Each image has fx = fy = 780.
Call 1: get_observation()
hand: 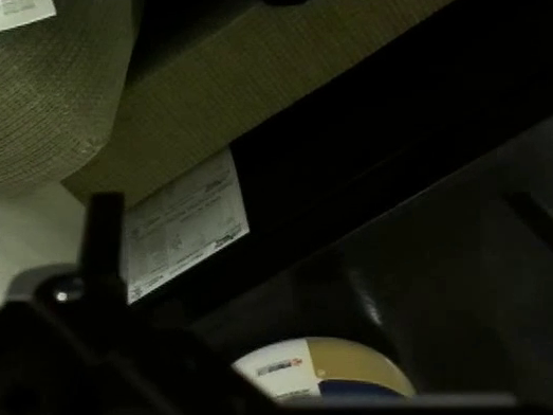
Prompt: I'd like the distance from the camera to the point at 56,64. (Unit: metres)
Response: 0.549 m.

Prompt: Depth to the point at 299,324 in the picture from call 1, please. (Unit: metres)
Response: About 0.664 m.

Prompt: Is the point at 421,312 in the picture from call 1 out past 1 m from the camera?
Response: no

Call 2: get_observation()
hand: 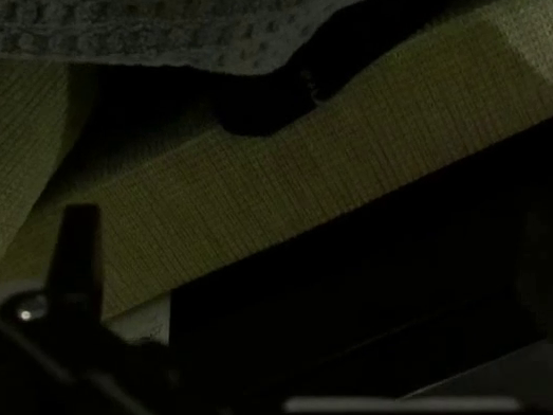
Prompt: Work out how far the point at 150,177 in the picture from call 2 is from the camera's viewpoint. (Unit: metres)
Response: 0.559 m, roughly.

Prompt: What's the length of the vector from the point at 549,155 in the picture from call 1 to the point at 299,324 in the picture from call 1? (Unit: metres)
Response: My estimate is 0.234 m.

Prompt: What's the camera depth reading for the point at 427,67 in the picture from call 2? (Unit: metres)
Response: The depth is 0.543 m.

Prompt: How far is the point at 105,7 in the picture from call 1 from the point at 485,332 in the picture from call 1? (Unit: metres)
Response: It comes to 0.429 m.

